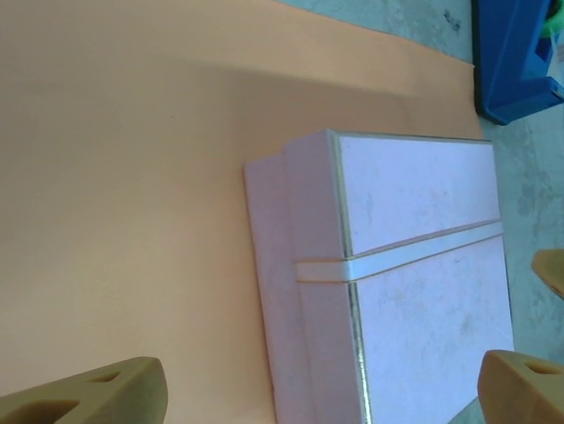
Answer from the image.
- Suppose the image were accidentally flipped left-to-right. On which side of centre would the gift box near (399, 290) then be, left or right?
- Left
- Which way should the gripper drift, left or right, to steer clear of the paper near (120, 190)?
- Right
- Pulling the gift box near (399, 290) to centre it in the picture: is the trailing edge its left or right side?
- Right
